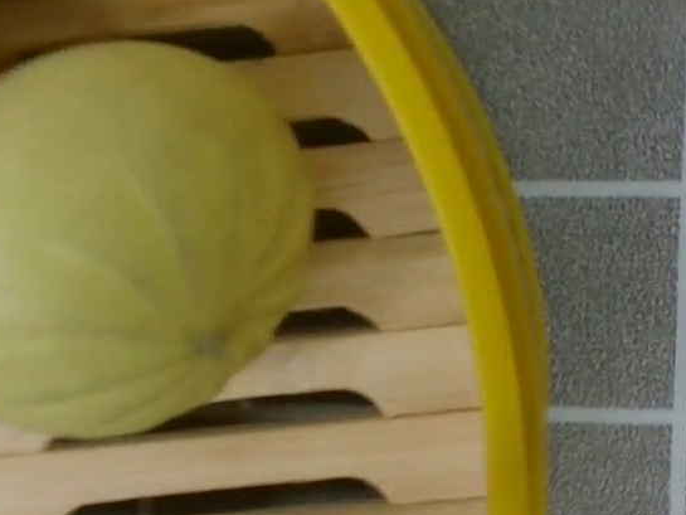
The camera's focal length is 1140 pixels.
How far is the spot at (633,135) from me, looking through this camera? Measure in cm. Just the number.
17.3

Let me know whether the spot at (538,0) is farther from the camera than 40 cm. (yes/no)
No.

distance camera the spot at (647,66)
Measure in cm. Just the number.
17.1

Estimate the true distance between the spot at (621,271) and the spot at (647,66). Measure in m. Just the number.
0.032

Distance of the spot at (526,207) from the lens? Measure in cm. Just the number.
17.7

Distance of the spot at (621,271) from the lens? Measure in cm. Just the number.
17.8

